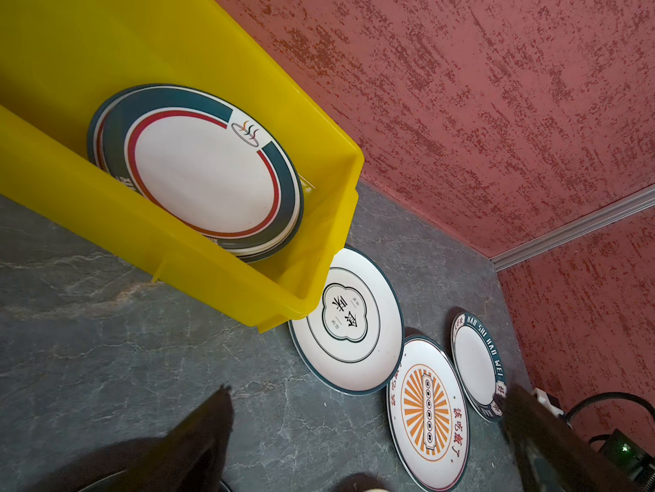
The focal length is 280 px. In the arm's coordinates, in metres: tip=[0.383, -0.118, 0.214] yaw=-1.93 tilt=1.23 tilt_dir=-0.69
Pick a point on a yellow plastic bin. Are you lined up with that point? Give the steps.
Yellow plastic bin: at (62, 53)
Going straight down, the gripper lands at: (188, 440)
Error right in the picture ≈ -0.206 m
Error up in the picture ≈ 0.275 m
Picture right, in the arm's axes = (cos(yaw), sin(yaw)) = (cos(-1.93), sin(-1.93)) = (-0.352, -0.936)
Picture up, in the arm's axes = (-sin(yaw), cos(yaw)) = (0.936, -0.352)
Move = error right × picture right + error up × picture up = -0.206 × (-0.352, -0.936) + 0.275 × (0.936, -0.352) = (0.330, 0.096) m
Goal = tip + move = (0.383, -0.118) + (0.330, 0.096) = (0.713, -0.022) m
Length of the move = √(0.330² + 0.096²) = 0.344 m
Lined up (within 0.02 m)? 0.344 ≥ 0.02, so no
